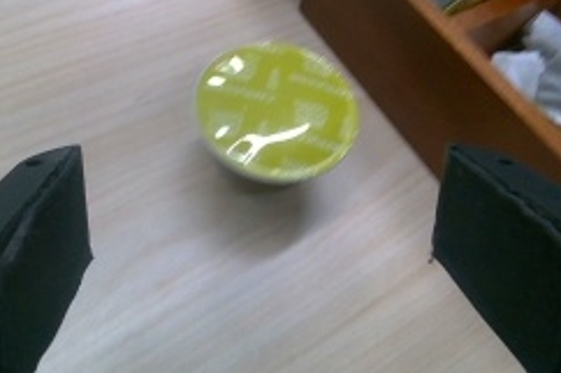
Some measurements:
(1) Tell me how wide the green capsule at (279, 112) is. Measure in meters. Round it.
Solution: 0.05 meters
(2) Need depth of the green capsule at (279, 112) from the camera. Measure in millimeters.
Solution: 159 millimeters
